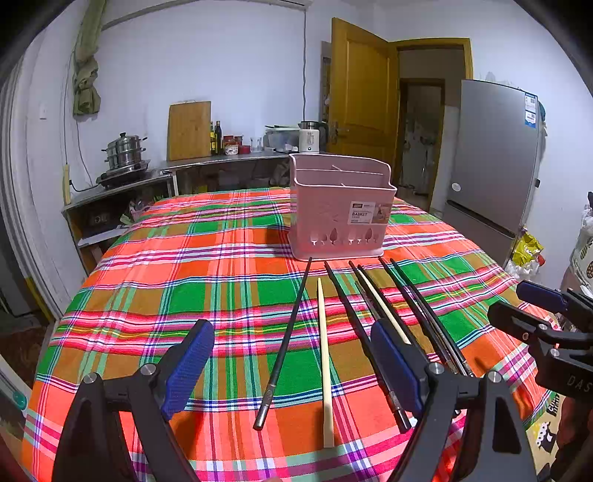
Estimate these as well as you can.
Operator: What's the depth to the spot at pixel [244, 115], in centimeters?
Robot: Its depth is about 148.3 centimeters.
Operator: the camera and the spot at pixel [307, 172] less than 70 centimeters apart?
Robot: Yes.
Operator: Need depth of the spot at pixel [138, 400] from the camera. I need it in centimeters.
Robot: Roughly 4.9 centimeters.
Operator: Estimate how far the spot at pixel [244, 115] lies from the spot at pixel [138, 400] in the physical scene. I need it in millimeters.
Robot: The distance is about 1873 millimeters.
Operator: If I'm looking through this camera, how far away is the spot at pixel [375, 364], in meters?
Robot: About 0.182 meters from the camera.
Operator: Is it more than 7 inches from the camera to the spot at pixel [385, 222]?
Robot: Yes.
